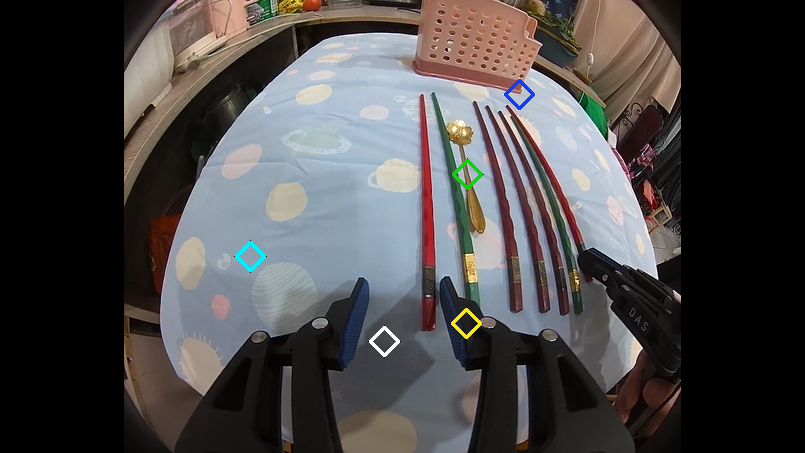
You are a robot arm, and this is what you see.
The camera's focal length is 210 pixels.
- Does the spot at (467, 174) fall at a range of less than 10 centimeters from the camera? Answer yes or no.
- No.
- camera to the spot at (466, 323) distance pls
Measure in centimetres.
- 7.7 centimeters.
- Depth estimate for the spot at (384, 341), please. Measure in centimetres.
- 11.3 centimeters.
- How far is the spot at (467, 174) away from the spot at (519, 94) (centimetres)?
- 24.0 centimeters.
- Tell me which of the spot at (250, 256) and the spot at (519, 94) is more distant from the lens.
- The spot at (519, 94).
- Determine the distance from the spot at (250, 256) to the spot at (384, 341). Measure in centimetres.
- 10.8 centimeters.
